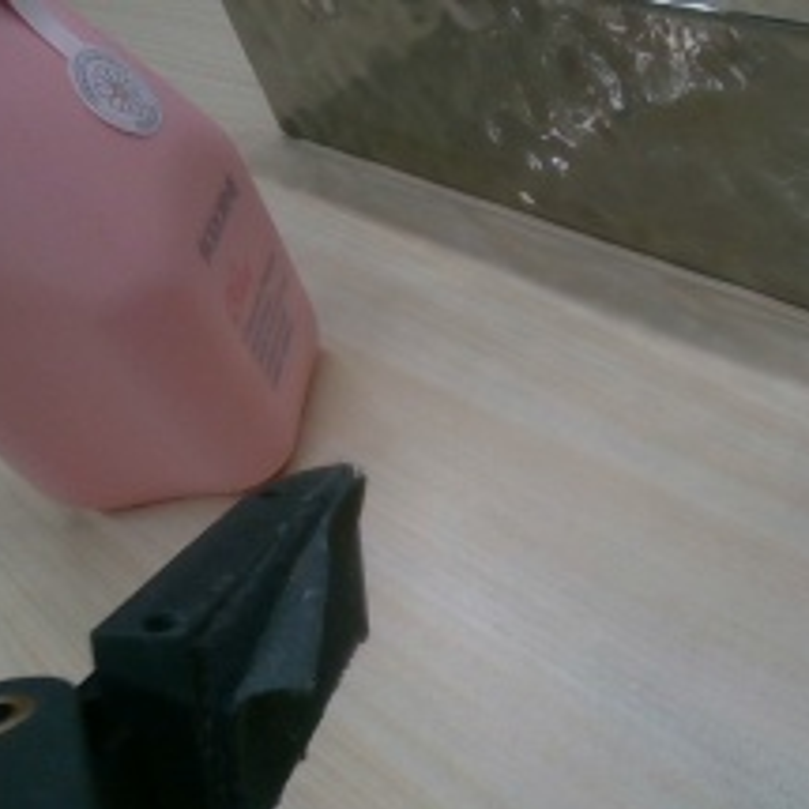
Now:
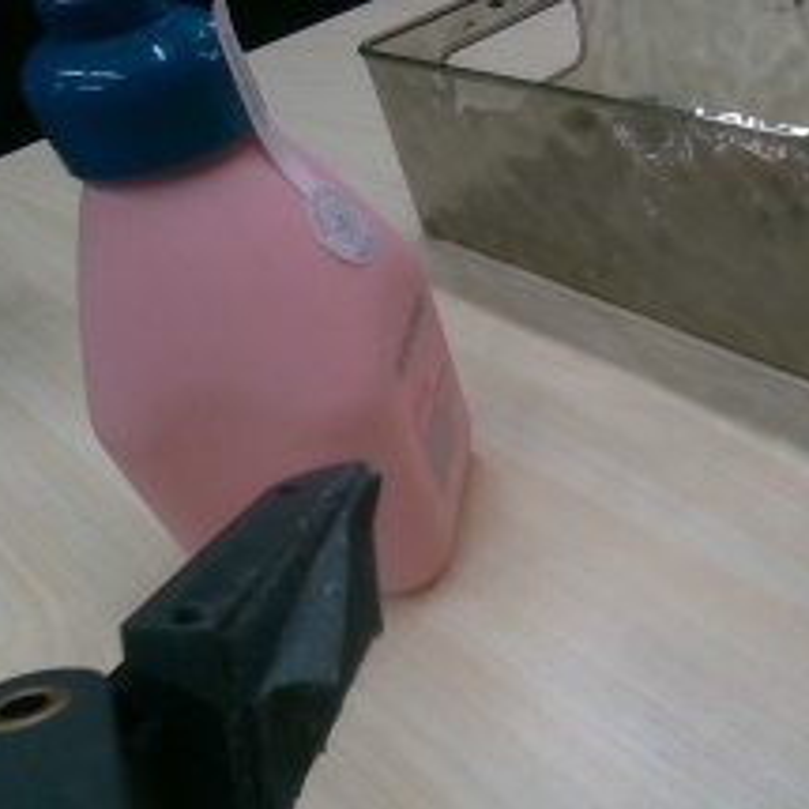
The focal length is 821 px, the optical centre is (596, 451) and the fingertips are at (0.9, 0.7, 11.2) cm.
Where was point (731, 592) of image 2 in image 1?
[575, 469]
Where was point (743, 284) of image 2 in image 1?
[588, 161]
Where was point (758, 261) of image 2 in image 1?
[598, 135]
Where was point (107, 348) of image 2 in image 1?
out of view
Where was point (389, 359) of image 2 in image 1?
[190, 240]
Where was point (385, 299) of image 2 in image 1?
[180, 175]
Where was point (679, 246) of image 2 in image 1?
[522, 124]
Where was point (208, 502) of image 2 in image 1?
[14, 406]
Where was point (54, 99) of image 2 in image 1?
out of view
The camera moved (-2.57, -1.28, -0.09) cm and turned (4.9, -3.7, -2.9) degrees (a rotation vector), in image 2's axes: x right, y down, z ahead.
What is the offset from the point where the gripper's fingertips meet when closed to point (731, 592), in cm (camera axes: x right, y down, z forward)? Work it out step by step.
Same point in image 1: (575, 469)
Lens distortion: small
With the camera's turn undone = (575, 469) rotated by (-4.9, 3.7, 2.9) degrees = (625, 540)
Shift in x = 625 - 731 = -106 px
Pixels from centre = 625 - 596 = 29 px
Depth = (focal length * move right - pixels from centre * move ahead) / shift = (821 * (-2.57) - 29 * (-0.09)) / (-106) = (-2109.97 - (-2.61)) / (-106) = -2107.36 / (-106) = 19.9 cm
Right of the camera = (x - centre x) * depth / focal length = (731 - 596) * 19.9 / 821 = 3.3 cm
Down from the camera = (y - centre y) * depth / focal length = (592 - 451) * 19.9 / 821 = 3.4 cm
Offset = (right, down, depth) - fingertips = (3.3, 3.4, 19.9) - (0.9, 0.7, 11.2) = (2.4, 2.7, 8.7) cm
Between the fingers? no
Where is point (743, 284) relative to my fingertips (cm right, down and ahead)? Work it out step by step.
Same point in image 1: (588, 161)
Lens distortion: small
With the camera's turn undone = (588, 161) rotated by (-4.9, 3.7, 2.9) degrees = (653, 239)
Shift in x = 653 - 743 = -90 px
Pixels from centre = 653 - 596 = 57 px
Depth = (focal length * move right - pixels from centre * move ahead) / shift = (821 * (-2.57) - 57 * (-0.09)) / (-90) = (-2109.97 - (-5.13)) / (-90) = -2104.84 / (-90) = 23.4 cm
Right of the camera = (x - centre x) * depth / focal length = (743 - 596) * 23.4 / 821 = 4.2 cm
Down from the camera = (y - centre y) * depth / focal length = (284 - 451) * 23.4 / 821 = -4.8 cm
Offset = (right, down, depth) - fingertips = (4.2, -4.8, 23.4) - (0.9, 0.7, 11.2) = (3.3, -5.5, 12.2) cm
Between the fingers? no
